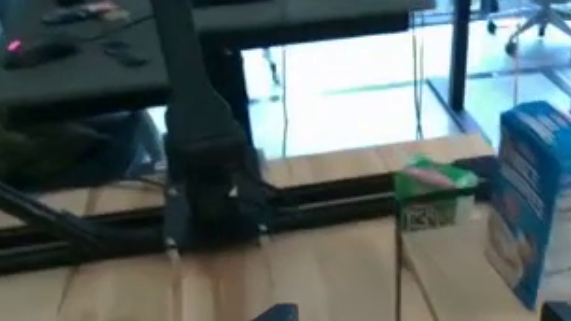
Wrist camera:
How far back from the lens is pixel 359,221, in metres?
around 0.76 meters
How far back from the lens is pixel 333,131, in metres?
around 2.75 meters
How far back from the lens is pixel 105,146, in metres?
around 1.57 meters
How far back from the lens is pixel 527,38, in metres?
around 3.64 meters
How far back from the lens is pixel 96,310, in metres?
around 0.67 meters
